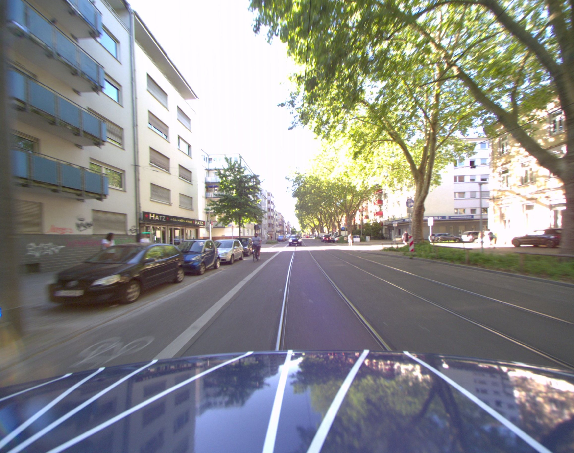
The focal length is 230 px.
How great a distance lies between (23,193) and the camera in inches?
371

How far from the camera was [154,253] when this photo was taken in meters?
6.85

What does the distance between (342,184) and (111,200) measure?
114ft

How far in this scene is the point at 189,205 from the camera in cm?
2330

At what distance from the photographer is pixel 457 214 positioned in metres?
38.0

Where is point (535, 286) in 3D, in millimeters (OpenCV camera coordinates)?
(7864, 1901, 6896)

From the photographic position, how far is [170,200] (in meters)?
20.0

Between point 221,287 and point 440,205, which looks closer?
point 221,287

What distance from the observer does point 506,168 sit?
22569 millimetres

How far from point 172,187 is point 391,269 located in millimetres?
18706

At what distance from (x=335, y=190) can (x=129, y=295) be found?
3937 centimetres

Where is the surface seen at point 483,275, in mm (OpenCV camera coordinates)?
(8010, 1991, 8920)

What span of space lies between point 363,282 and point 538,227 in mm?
22664

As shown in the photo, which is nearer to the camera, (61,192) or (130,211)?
(61,192)

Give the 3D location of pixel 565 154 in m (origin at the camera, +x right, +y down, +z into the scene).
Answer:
(10.30, -2.64, 8.29)

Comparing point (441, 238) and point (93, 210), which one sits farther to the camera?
point (441, 238)

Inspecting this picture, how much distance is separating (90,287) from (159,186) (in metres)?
15.5

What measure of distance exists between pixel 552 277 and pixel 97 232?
20.0 meters

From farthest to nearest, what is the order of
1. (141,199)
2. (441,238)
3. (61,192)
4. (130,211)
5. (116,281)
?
(441,238) → (141,199) → (130,211) → (61,192) → (116,281)

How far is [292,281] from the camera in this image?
8.28 m

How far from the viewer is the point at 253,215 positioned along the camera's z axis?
25520 mm

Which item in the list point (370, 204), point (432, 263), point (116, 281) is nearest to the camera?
point (116, 281)

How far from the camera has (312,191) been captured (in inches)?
1886
